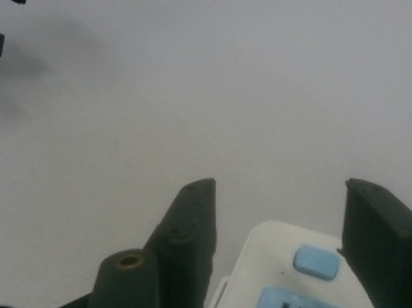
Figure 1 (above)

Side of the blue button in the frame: right.
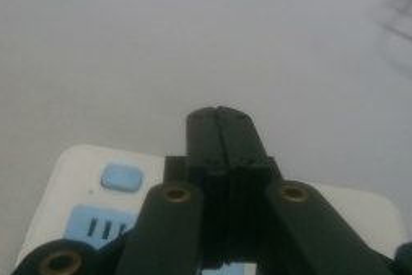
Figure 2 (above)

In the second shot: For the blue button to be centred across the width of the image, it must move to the right.
